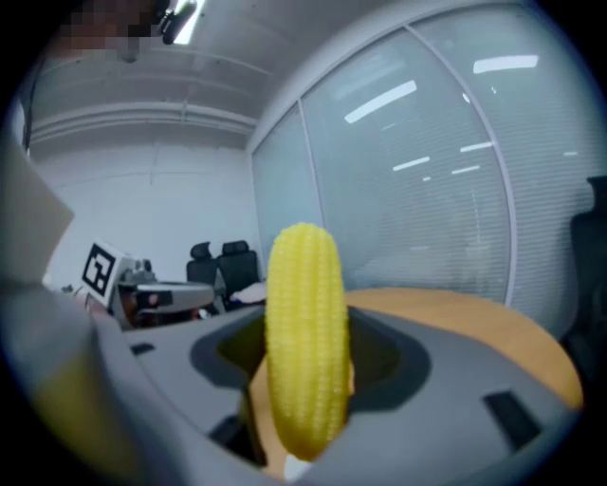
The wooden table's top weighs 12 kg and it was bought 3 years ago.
### 3.3 cm: is the corn cob at (x=305, y=343) farther than that from the camera? (yes/no)
Yes

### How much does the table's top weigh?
The table's top weighs 12 kg.

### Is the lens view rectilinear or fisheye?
Fisheye, with dark corners

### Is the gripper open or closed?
Closed on an object

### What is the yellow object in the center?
Corn

